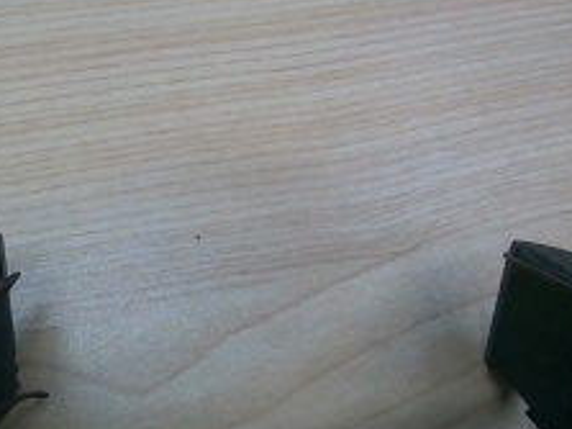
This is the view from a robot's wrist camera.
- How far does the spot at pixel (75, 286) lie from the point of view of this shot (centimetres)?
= 15.6
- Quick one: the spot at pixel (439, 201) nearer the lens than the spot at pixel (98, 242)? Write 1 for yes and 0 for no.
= 0
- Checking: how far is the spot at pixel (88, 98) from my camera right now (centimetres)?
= 18.6
